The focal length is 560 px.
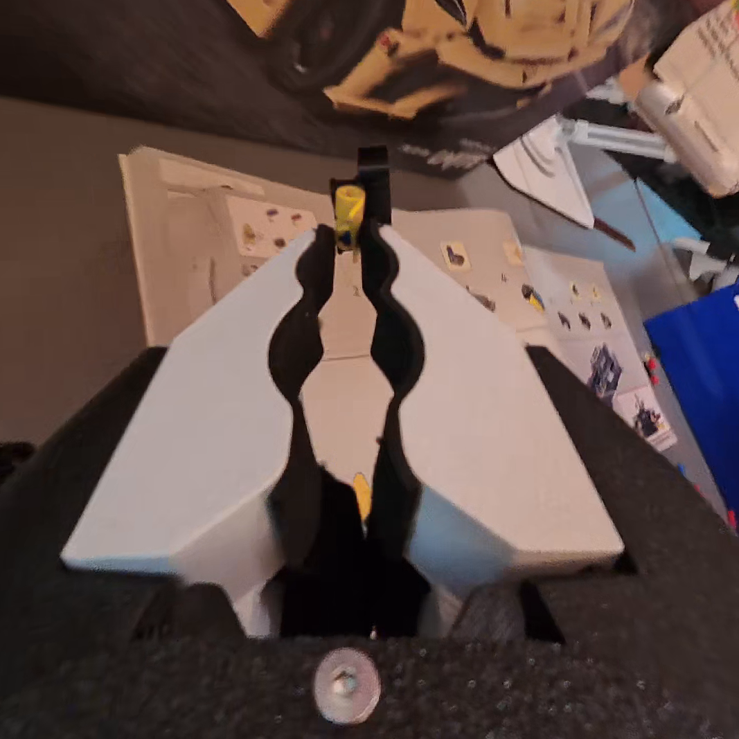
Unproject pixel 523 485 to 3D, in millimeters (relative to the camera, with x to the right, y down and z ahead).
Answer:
(20, 15, 76)

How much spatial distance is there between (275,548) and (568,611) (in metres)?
0.035

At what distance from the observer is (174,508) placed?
0.235ft

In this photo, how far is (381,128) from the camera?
0.282 metres

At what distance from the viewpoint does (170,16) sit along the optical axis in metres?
0.161

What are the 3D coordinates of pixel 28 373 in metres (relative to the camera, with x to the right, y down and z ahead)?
(-0.098, 0.001, 0.159)

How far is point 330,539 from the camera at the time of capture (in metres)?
0.220

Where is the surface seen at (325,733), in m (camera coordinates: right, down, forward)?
(-0.004, 0.030, 0.051)

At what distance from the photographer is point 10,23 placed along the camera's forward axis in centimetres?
14.4

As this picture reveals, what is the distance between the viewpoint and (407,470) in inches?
3.00

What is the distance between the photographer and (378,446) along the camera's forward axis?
257 mm

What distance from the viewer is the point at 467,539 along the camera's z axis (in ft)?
0.230

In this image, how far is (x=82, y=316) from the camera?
6.88 inches
